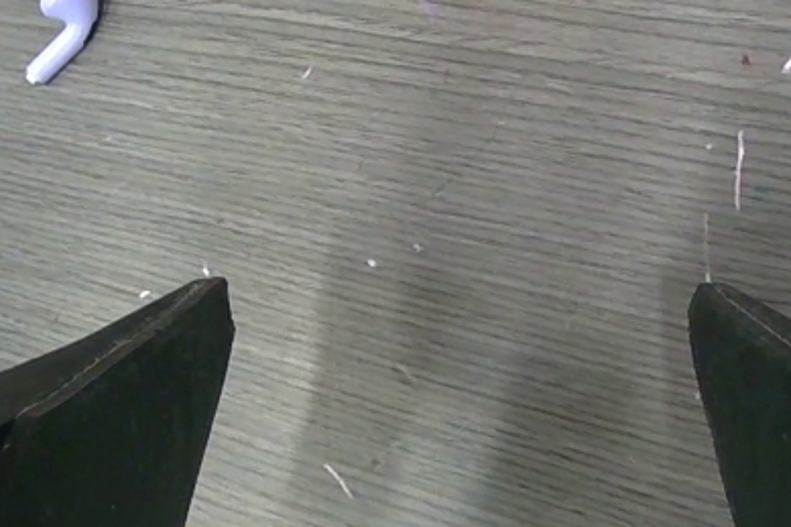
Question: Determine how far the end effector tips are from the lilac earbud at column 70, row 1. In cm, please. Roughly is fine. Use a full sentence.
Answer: From the fingertips, the distance to the lilac earbud at column 70, row 1 comes to 14 cm.

